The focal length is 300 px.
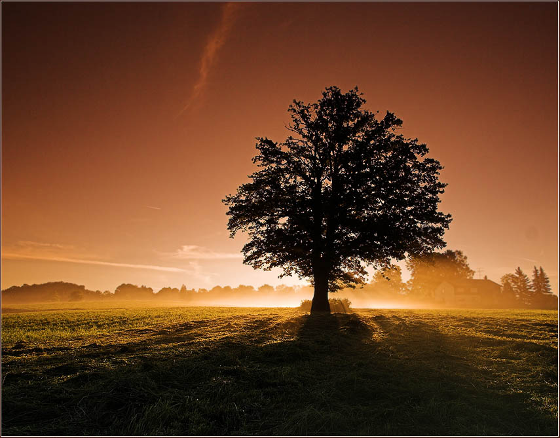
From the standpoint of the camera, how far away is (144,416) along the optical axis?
4797mm

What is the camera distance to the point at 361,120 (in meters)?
20.6

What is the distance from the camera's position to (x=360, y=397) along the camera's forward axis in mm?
5836

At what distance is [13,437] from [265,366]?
183 inches

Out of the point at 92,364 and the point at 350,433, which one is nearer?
the point at 350,433

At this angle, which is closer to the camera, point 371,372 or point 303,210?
point 371,372

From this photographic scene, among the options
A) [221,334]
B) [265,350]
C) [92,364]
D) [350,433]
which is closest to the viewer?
[350,433]

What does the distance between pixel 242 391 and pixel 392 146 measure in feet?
59.7

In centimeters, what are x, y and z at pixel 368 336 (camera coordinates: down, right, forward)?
(441, 332, 1135)

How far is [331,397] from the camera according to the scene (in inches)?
227

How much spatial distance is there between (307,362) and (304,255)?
40.3 feet

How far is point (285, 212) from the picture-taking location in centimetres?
1933

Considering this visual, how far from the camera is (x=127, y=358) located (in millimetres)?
7730

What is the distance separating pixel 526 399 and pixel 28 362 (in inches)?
435

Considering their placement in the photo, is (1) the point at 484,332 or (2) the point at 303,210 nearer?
(1) the point at 484,332

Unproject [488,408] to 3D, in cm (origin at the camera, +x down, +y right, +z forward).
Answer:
(344, 378, 548)

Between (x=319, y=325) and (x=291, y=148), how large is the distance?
11853 millimetres

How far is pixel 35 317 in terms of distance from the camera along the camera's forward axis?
19922mm

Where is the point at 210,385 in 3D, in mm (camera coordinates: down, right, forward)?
(3329, -1384, 6020)

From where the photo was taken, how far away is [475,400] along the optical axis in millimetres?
5770

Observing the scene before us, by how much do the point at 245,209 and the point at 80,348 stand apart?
40.2 feet

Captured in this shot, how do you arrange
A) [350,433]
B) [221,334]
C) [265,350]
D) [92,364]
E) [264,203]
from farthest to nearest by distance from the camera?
[264,203], [221,334], [265,350], [92,364], [350,433]

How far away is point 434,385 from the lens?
6.43 m
